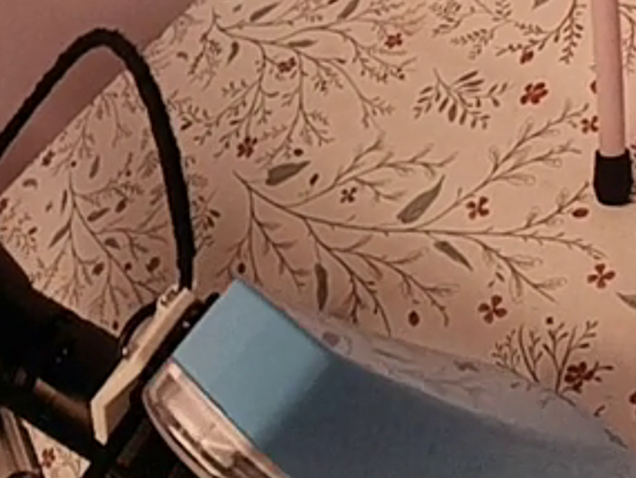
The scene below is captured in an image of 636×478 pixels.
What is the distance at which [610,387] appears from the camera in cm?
30.9

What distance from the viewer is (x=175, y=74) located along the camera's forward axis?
0.640 meters

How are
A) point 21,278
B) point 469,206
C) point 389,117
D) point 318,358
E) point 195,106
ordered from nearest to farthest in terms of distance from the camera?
point 318,358 < point 21,278 < point 469,206 < point 389,117 < point 195,106

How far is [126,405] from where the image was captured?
11.31 inches

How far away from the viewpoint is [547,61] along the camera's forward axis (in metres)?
0.426

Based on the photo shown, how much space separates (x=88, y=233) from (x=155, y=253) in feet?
0.293

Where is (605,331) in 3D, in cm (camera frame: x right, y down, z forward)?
(12.7, 4.4, 32.3)

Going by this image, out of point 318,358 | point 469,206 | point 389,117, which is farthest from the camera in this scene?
point 389,117

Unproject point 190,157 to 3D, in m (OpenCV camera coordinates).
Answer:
(-0.095, -0.060, 0.560)

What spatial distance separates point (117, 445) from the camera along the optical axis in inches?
11.27

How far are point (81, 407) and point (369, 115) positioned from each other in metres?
0.267

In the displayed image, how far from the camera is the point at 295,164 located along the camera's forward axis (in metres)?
0.494

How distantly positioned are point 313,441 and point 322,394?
0.033ft

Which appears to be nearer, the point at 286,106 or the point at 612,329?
the point at 612,329

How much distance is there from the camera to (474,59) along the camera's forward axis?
46.1cm

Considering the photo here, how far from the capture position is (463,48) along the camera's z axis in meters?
0.470

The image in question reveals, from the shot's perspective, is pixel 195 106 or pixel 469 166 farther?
pixel 195 106

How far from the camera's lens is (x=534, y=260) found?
1.192 feet

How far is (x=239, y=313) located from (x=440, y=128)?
0.302m

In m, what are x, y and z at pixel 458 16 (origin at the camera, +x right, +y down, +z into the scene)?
(0.094, -0.148, 0.489)

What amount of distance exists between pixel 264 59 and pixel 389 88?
5.39 inches

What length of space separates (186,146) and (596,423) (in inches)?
14.93
